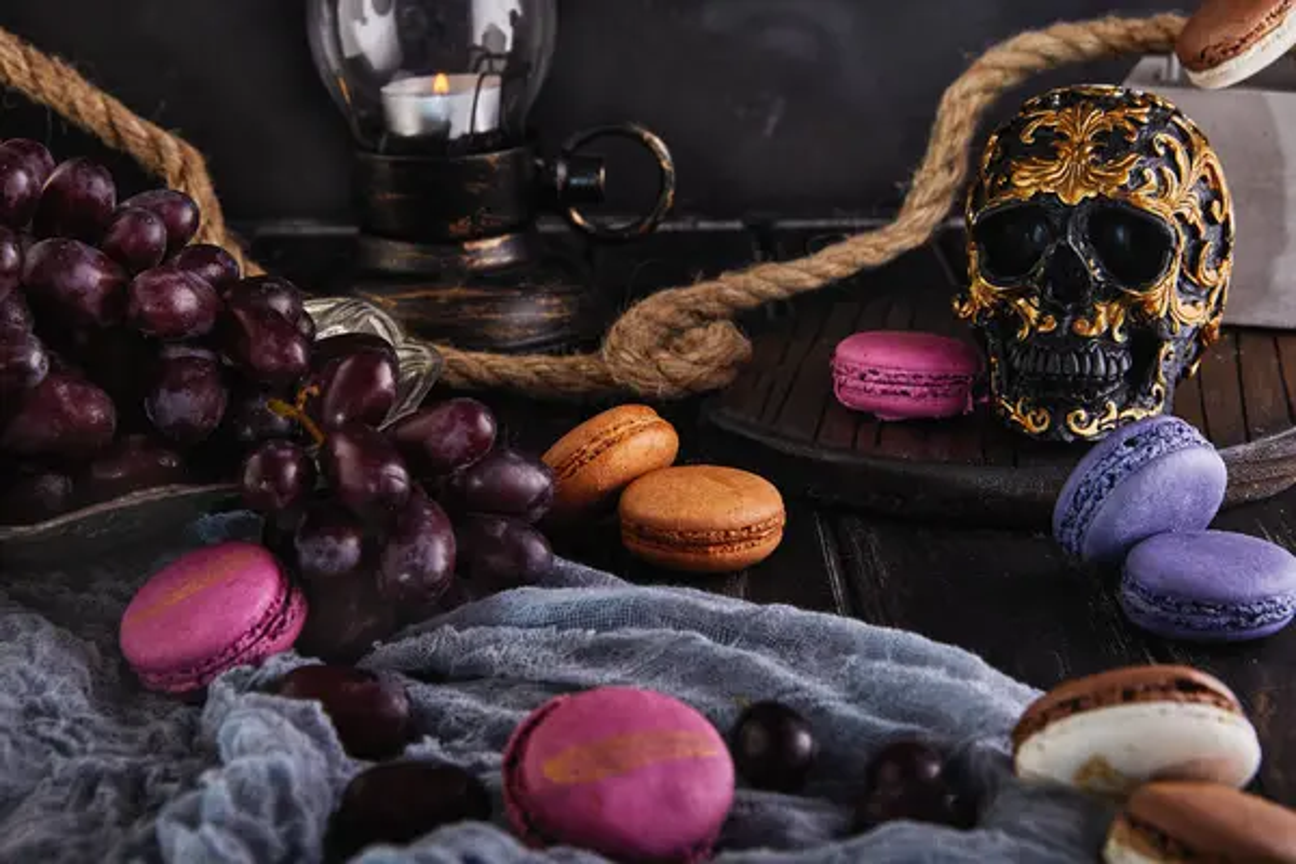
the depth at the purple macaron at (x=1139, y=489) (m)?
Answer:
Roughly 0.602 m from the viewpoint.
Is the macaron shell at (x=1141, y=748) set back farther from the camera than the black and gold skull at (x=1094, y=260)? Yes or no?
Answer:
no
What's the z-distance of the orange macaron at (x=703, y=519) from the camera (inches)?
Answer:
Estimated at 24.2 in.
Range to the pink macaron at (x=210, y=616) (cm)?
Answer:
The pink macaron at (x=210, y=616) sits about 55.4 cm away.
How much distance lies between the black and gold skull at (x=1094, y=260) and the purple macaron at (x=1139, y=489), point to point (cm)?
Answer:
My estimate is 7.7 cm.
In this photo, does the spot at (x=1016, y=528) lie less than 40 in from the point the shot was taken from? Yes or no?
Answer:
yes
